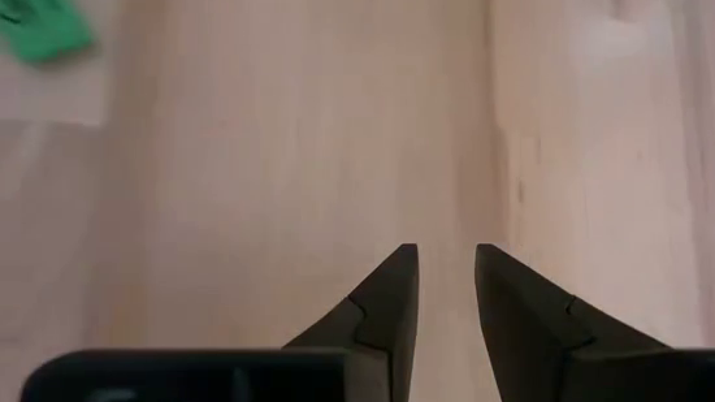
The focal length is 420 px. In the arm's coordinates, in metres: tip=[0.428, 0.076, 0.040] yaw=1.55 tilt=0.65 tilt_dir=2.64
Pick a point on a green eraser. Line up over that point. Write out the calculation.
Green eraser: at (44, 27)
Spot straight below the gripper: (399, 265)
Offset right in the picture ~ -0.113 m
Offset up in the picture ~ 0.068 m
Picture right, in the arm's axes = (cos(yaw), sin(yaw)) = (cos(1.55), sin(1.55)) = (0.021, 1.000)
Picture up, in the arm's axes = (-sin(yaw), cos(yaw)) = (-1.000, 0.021)
Move = offset right * picture right + offset up * picture up = -0.113 * (0.021, 1.000) + 0.068 * (-1.000, 0.021) = (-0.070, -0.112) m
Target = tip + move = (0.428, 0.076) + (-0.070, -0.112) = (0.358, -0.036) m
Distance to move = sqrt((-0.070)**2 + (-0.112)**2) = 0.132 m
Already lined up (within 0.02 m)? 0.132 >= 0.02, so no
